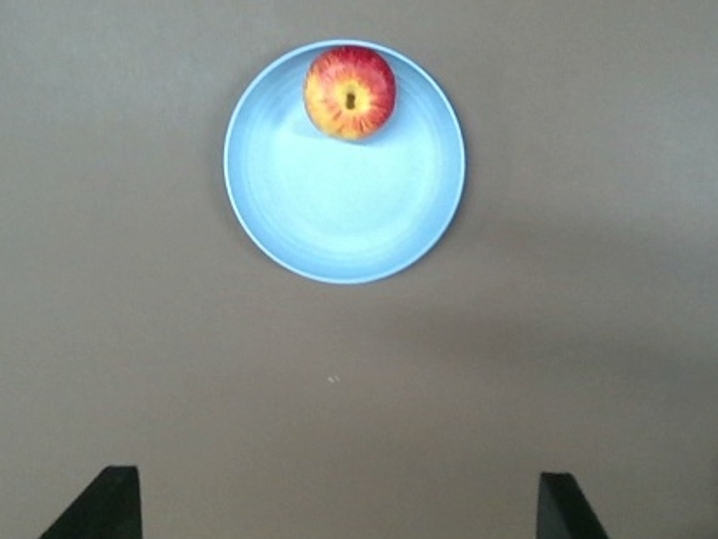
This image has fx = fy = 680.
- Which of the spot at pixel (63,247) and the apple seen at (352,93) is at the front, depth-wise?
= apple seen at (352,93)
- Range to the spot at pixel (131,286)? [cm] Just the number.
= 60.5
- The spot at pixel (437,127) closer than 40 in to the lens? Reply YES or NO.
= YES
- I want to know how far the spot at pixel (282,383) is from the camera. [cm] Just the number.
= 61.9
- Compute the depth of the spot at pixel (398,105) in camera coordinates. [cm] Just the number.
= 56.2
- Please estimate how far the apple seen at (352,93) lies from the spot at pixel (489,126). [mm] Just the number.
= 131
